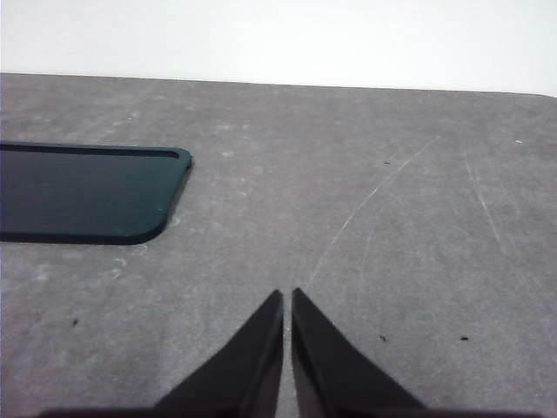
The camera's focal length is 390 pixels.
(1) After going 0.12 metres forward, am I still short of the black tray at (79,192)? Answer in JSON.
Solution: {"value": true}
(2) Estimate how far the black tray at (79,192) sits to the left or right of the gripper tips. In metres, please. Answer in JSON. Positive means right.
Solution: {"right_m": -0.195}
